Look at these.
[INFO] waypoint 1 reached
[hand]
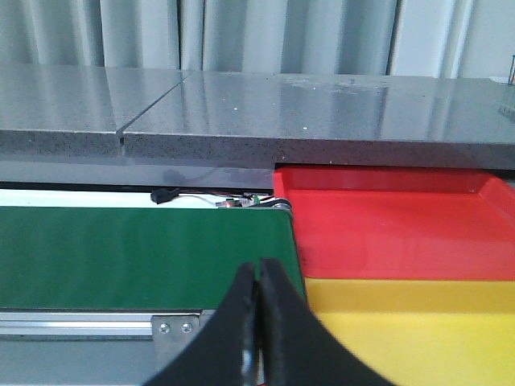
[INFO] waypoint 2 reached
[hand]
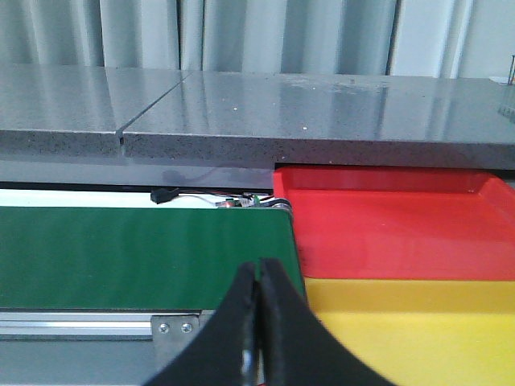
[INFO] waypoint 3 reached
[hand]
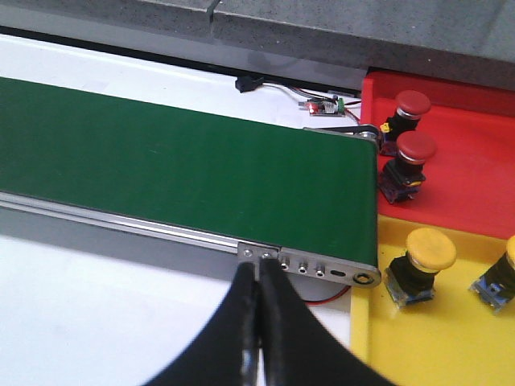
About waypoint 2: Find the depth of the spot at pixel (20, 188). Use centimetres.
Somewhere near 61 centimetres.
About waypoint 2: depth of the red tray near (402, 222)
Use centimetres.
Depth: 53 centimetres.
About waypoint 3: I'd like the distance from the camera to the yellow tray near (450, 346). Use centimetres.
I'd say 33 centimetres.
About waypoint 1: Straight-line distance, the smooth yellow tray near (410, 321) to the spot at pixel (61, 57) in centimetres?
The distance is about 118 centimetres.
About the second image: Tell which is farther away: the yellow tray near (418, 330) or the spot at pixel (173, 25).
The spot at pixel (173, 25) is further.
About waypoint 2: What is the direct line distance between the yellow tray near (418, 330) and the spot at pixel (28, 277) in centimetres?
Roughly 33 centimetres in a straight line.
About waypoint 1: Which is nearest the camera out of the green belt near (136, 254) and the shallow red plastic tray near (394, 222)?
Closer: the green belt
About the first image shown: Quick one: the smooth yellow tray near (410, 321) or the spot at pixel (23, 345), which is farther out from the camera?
It's the smooth yellow tray near (410, 321).
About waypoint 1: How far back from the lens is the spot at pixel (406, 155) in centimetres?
Depth: 57 centimetres.
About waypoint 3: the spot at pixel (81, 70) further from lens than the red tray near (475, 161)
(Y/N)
Y.
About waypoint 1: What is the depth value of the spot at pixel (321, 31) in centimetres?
114 centimetres from the camera.
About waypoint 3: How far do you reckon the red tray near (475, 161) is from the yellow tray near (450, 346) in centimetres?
Best guess: 24 centimetres.
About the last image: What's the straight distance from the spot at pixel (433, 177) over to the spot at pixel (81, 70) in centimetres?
I'd say 50 centimetres.
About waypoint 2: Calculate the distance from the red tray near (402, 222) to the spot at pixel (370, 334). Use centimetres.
Looks like 21 centimetres.
